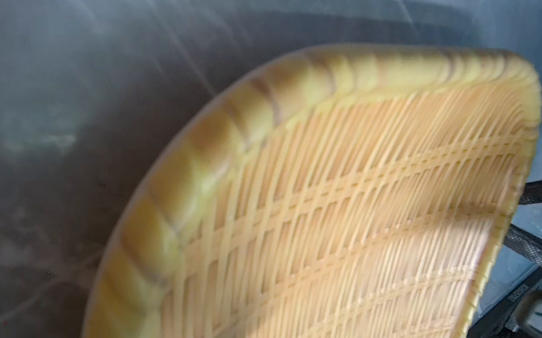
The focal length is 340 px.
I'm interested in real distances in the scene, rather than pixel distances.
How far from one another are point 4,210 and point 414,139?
11.8 cm

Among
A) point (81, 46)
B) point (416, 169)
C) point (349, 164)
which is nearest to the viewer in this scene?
point (81, 46)

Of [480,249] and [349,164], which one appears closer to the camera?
[349,164]

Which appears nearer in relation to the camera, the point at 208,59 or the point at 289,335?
the point at 208,59

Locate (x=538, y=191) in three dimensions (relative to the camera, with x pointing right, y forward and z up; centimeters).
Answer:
(14.8, 22.0, -1.4)

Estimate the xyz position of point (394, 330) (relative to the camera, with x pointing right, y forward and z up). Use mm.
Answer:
(58, 170, -74)

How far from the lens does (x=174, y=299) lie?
0.075m

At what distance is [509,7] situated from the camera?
6.80 inches

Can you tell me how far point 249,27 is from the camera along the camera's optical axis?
84 millimetres

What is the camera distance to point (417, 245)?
15.9 centimetres

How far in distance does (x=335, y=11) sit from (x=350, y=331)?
11.2 cm

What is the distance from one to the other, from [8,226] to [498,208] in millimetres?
214

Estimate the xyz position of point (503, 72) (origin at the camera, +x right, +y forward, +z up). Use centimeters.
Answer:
(7.4, 13.0, 2.9)

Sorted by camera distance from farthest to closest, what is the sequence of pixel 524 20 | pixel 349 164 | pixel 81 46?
pixel 524 20 > pixel 349 164 > pixel 81 46

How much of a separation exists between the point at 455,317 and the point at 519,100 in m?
0.119

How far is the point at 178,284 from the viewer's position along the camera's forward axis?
75 millimetres

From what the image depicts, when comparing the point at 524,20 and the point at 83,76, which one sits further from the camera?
the point at 524,20

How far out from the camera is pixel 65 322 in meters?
0.071

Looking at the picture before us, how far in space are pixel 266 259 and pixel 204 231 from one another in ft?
0.085

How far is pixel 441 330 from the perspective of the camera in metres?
0.203

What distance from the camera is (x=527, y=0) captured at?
0.601 feet

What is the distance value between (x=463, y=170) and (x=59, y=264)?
158mm

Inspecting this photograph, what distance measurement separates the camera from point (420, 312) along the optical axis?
182 mm
